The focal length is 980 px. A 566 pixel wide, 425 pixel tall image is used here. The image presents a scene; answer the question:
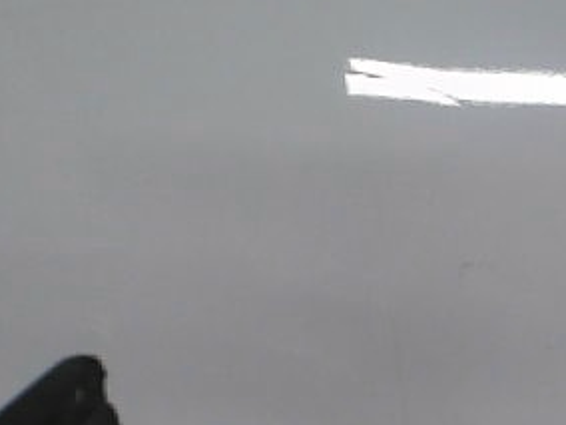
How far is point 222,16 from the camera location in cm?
37.8

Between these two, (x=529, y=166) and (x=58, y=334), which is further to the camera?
(x=58, y=334)

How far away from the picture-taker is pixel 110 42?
1.265 feet

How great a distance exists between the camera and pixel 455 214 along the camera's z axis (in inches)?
14.51

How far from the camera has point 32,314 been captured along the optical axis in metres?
0.40

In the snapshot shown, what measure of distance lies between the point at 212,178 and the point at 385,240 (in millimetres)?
71

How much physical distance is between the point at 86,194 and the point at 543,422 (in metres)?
0.20

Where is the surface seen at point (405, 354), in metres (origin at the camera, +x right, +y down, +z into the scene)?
(0.047, 0.054, 0.375)

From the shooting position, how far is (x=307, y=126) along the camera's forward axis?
0.38 meters

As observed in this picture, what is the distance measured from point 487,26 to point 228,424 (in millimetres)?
181

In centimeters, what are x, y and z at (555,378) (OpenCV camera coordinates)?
(10.2, 6.2, 36.6)

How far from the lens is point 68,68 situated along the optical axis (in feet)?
1.28

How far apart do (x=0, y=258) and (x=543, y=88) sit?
22.0 centimetres

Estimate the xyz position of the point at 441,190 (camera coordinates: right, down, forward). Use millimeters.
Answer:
(60, -8, 369)

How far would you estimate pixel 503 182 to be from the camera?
36.5cm

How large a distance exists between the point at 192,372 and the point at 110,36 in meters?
0.13

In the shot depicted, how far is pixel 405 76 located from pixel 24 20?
0.490ft

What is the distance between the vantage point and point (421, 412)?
0.38 metres

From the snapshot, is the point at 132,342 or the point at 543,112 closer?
the point at 543,112

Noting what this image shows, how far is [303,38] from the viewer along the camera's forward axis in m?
0.37
